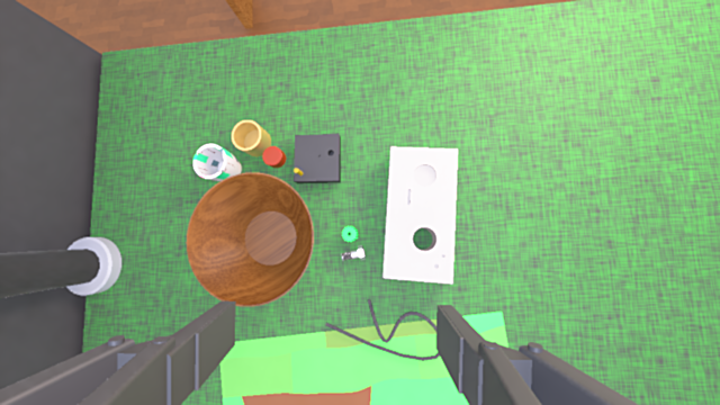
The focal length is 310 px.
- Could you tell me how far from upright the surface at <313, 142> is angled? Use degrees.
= 90
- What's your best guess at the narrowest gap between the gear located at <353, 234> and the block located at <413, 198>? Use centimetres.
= 4
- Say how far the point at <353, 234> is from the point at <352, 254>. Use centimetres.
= 3
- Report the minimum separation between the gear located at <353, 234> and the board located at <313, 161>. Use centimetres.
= 7
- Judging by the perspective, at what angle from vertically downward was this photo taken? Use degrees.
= 9
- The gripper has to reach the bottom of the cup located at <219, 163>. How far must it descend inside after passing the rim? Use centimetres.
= 5
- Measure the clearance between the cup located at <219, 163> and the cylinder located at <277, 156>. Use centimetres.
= 4
